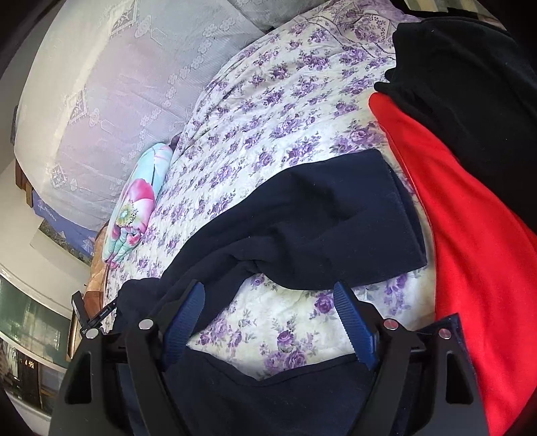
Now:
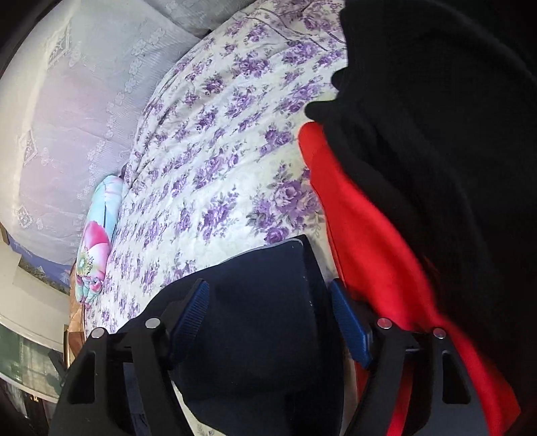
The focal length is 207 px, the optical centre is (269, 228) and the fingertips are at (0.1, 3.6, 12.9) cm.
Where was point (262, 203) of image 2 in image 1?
[341, 140]
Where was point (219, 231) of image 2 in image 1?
[306, 158]
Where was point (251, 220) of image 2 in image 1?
[333, 149]
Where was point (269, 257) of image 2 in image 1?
[355, 158]
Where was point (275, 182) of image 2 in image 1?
[349, 129]
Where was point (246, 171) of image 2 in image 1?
[325, 124]
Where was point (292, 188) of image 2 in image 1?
[362, 132]
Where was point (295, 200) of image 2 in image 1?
[365, 137]
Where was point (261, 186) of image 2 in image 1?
[339, 132]
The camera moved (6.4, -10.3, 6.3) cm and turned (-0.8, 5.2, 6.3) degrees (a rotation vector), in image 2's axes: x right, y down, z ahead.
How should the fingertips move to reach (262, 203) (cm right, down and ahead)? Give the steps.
In image 1: (341, 140)
Lens distortion: too large to triangulate
Estimated depth ~ 17.9 cm
Right of the camera = (x - centre x) * depth / focal length = (262 - 269) * 17.9 / 207 = -0.6 cm
Down from the camera = (y - centre y) * depth / focal length = (203 - 228) * 17.9 / 207 = -2.2 cm
Offset = (right, down, depth) - fingertips = (-0.6, -2.2, 17.9) - (0.1, 3.6, 12.9) = (-0.7, -5.8, 5.0) cm
Between the fingers? no
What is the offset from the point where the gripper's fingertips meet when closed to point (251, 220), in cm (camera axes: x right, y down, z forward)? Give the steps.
In image 1: (333, 149)
Lens distortion: too large to triangulate
Estimated depth ~ 18.0 cm
Right of the camera = (x - centre x) * depth / focal length = (251 - 269) * 18.0 / 207 = -1.6 cm
Down from the camera = (y - centre y) * depth / focal length = (220 - 228) * 18.0 / 207 = -0.7 cm
Offset = (right, down, depth) - fingertips = (-1.6, -0.7, 18.0) - (0.1, 3.6, 12.9) = (-1.7, -4.3, 5.1) cm
Between the fingers? no
